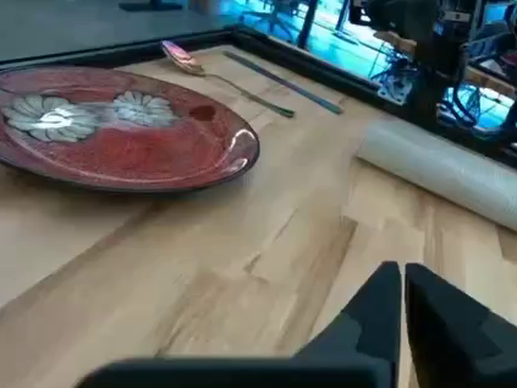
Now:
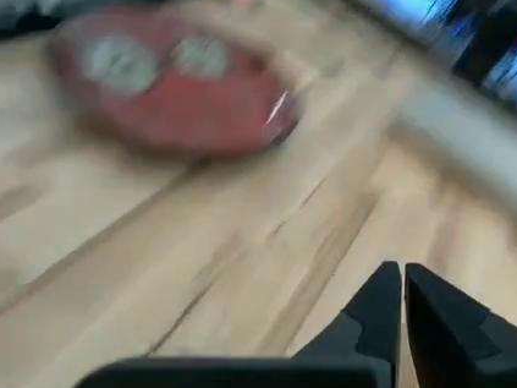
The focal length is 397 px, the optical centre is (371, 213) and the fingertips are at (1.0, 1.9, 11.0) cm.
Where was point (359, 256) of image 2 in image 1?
[349, 281]
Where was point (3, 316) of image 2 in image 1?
out of view
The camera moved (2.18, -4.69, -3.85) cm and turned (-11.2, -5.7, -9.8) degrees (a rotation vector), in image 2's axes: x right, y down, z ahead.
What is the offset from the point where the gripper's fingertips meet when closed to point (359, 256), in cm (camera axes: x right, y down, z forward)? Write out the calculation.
Same point in image 1: (349, 281)
Lens distortion: small
Corrected for the turn = (349, 281) rotated by (11.2, 5.7, 9.8) degrees = (384, 202)
Parallax in y = 202 - 256 = -54 px
Pixels from centre = 202 - 213 = -11 px
Depth = (focal length * move down - pixels from centre * move ahead) / parallax = (397 * (-4.69) - (-11) * (-3.85)) / (-54) = (-1861.93 - 42.35) / (-54) = -1904.28 / (-54) = 35.3 cm
Right of the camera = (x - centre x) * depth / focal length = (359 - 371) * 35.3 / 397 = -1.1 cm
Down from the camera = (y - centre y) * depth / focal length = (256 - 213) * 35.3 / 397 = 3.8 cm
From the fingertips = (right, down, depth) - fingertips = (-1.1, 3.8, 35.3) - (1.0, 1.9, 11.0) = (-2.1, 1.9, 24.3) cm
Between the fingers? no
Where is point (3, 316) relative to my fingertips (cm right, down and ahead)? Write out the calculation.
Same point in image 1: out of view, so can't triangulate
Depth by eye: about 23.6 cm
Right of the camera: about -22.2 cm
Down from the camera: about 6.2 cm
From the fingertips = (right, down, depth) - fingertips = (-22.2, 6.2, 23.6) - (1.0, 1.9, 11.0) = (-23.2, 4.3, 12.6) cm
Between the fingers? no
